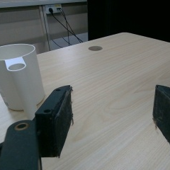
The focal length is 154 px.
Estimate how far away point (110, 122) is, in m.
0.25
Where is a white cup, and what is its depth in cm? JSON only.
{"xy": [14, 76], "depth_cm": 19.1}
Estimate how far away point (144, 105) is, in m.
0.28
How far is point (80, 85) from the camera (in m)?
0.34
